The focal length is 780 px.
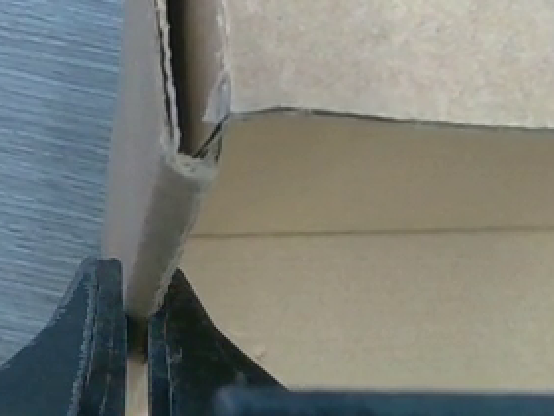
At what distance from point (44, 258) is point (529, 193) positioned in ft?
0.494

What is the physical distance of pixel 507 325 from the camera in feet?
0.871

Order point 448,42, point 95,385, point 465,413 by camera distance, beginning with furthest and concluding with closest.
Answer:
point 448,42 > point 95,385 > point 465,413

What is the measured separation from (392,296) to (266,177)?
0.071 meters

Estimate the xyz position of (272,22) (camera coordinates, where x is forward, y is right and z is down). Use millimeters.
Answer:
(106, -1, -25)

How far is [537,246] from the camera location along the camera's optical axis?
0.277 metres

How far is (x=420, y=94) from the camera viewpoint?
0.364 feet

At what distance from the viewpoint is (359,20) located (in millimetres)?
112

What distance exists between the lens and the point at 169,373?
0.299ft

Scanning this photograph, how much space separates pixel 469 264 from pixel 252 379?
7.48 inches

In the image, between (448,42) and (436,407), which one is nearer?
(436,407)

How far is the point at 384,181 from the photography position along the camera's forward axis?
22.3 centimetres

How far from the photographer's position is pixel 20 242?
0.241 m

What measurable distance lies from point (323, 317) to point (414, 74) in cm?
14.9

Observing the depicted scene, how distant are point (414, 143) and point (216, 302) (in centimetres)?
8.1

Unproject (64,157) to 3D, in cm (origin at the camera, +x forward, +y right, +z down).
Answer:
(25.4, -7.1, -1.7)

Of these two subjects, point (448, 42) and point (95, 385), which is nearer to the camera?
point (95, 385)

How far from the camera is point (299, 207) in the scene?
23.5cm

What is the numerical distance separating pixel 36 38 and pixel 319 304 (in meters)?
0.133

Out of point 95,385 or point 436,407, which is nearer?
point 436,407

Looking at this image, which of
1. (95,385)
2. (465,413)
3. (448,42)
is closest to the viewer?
(465,413)

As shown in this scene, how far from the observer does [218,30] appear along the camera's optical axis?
10.2cm

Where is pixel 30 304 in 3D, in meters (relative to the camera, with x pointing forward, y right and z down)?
(0.236, -0.077, 0.030)
